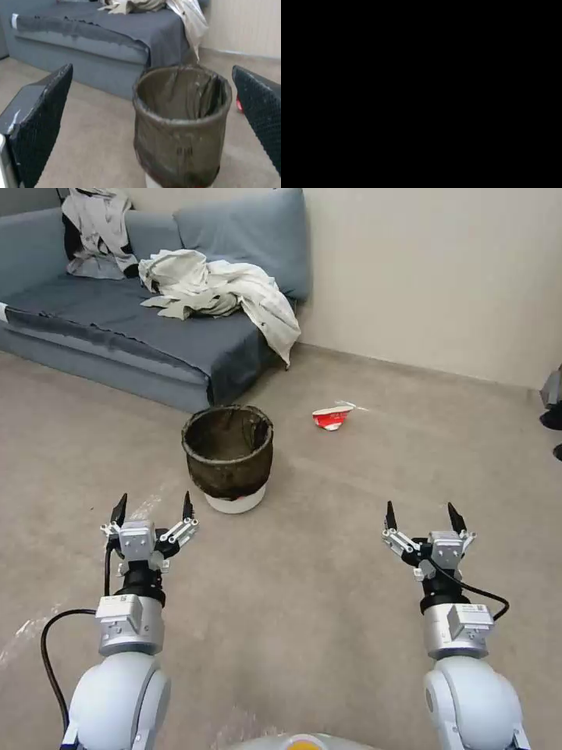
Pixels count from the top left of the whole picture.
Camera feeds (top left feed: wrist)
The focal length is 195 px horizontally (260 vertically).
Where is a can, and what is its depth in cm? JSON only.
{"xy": [181, 128], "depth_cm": 39.6}
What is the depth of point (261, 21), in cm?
122.4
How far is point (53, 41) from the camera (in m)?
1.19
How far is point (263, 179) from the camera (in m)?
0.58
